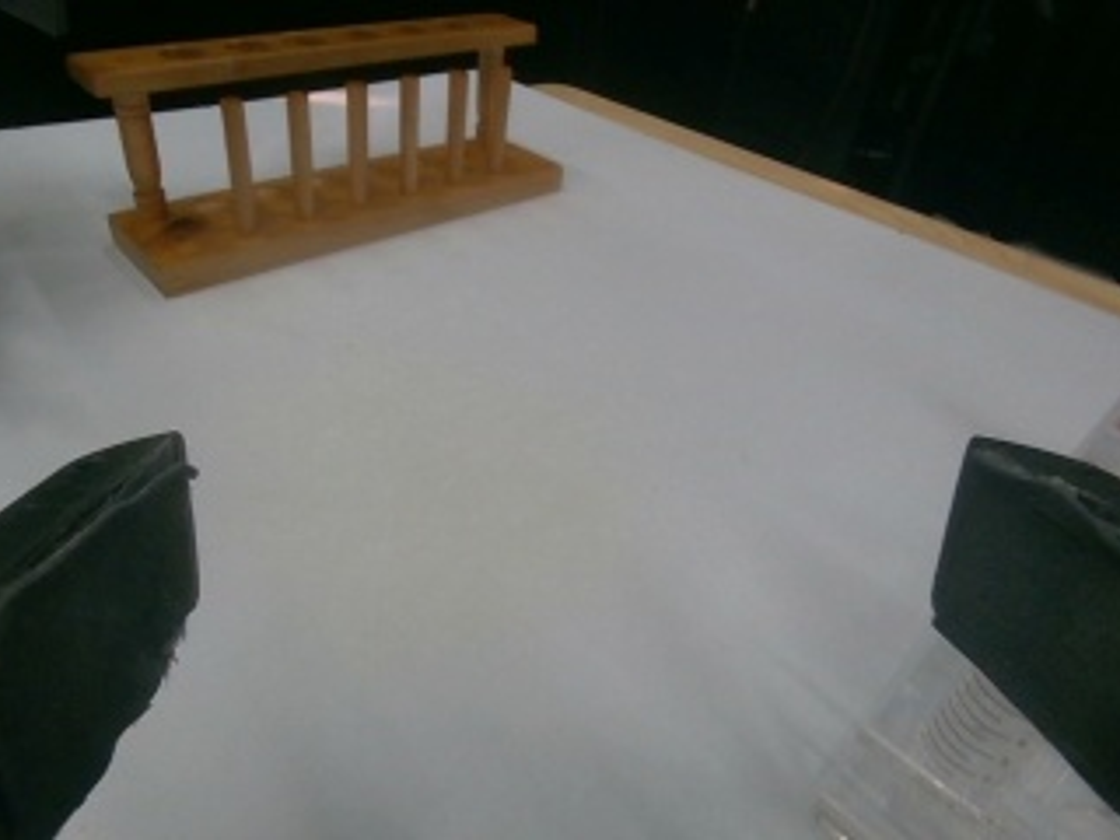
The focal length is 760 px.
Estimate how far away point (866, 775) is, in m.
0.17
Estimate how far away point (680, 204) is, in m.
0.45
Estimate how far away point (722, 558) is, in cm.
22.6
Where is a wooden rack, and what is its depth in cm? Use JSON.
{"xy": [201, 239], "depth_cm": 34.4}
